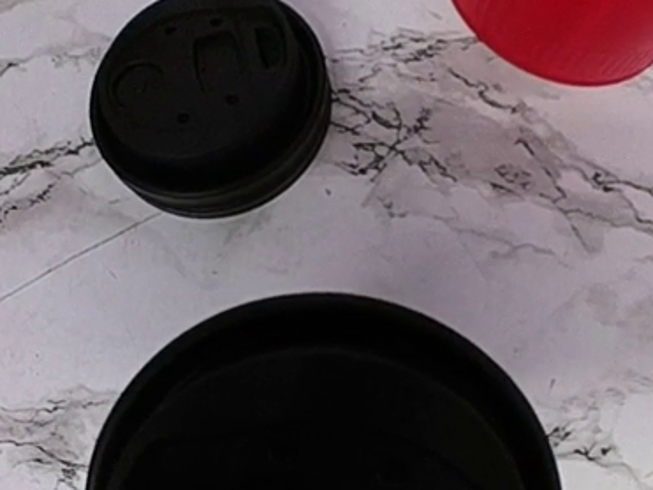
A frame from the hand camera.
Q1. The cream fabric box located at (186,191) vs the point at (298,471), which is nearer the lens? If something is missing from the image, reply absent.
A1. absent

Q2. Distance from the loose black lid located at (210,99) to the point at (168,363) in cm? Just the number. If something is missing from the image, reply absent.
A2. 12

